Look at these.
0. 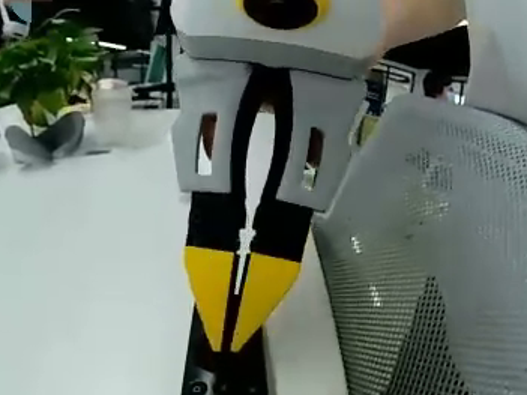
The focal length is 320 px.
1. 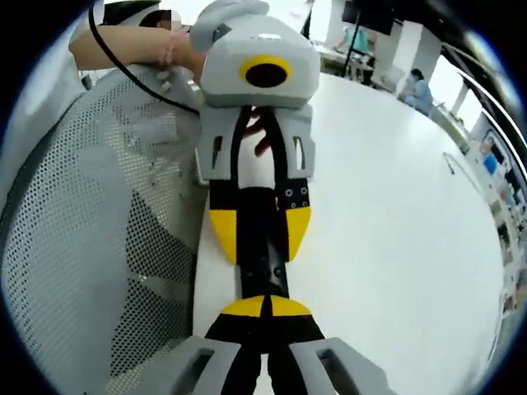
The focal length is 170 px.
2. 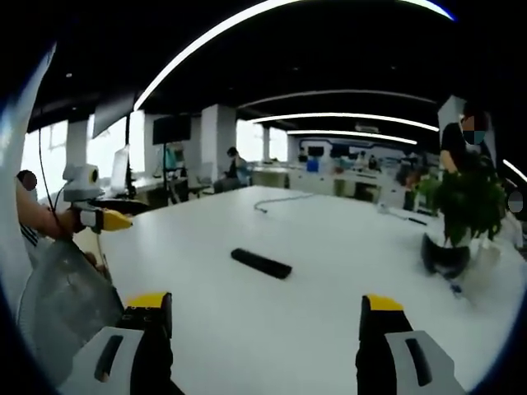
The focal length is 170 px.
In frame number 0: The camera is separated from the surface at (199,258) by 120 mm.
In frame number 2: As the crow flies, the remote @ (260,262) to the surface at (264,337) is 183 mm.
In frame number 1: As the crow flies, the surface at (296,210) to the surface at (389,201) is 165 mm.
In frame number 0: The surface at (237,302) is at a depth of 125 mm.
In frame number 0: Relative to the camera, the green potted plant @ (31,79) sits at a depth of 472 mm.
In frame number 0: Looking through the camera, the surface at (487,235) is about 145 mm away.
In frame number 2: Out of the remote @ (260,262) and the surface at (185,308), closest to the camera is the surface at (185,308).
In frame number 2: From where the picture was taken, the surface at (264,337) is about 200 mm away.
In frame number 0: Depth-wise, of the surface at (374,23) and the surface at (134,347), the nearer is the surface at (374,23).
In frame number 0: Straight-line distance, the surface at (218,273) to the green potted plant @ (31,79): 618 mm.
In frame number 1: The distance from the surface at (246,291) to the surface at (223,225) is 56 mm.
